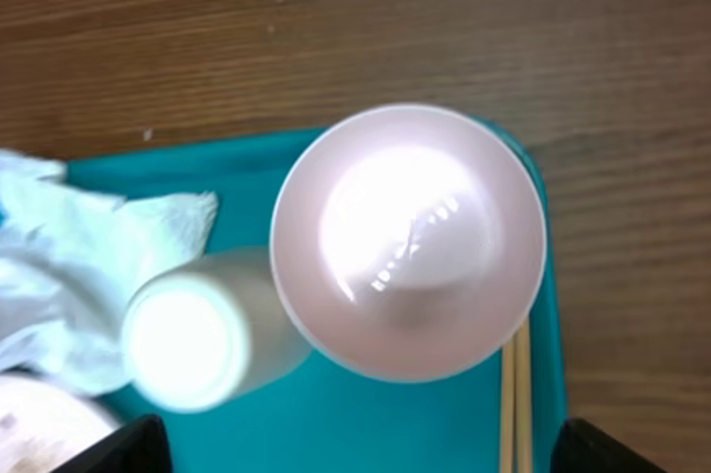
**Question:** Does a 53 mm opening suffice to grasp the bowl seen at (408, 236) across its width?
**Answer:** No

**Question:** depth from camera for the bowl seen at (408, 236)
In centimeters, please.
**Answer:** 27.4 cm

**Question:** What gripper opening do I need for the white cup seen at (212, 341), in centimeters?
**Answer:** 6.6 cm

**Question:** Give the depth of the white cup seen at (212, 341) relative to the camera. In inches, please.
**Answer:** 8.2 in

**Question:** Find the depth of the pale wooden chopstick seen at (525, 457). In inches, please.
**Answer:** 10.7 in

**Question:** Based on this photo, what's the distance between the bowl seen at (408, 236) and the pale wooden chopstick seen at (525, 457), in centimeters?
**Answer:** 12.8 cm

